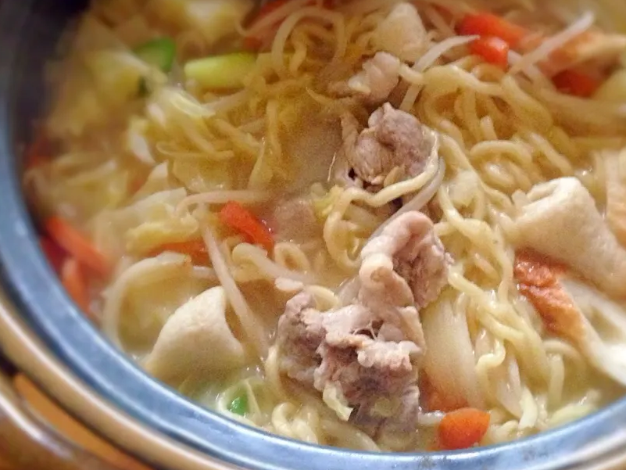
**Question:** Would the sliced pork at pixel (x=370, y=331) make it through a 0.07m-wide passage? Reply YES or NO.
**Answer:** YES

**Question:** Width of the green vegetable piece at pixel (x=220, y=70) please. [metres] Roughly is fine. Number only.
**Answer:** 0.01

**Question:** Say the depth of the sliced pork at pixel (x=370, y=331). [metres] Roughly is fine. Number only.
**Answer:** 0.34

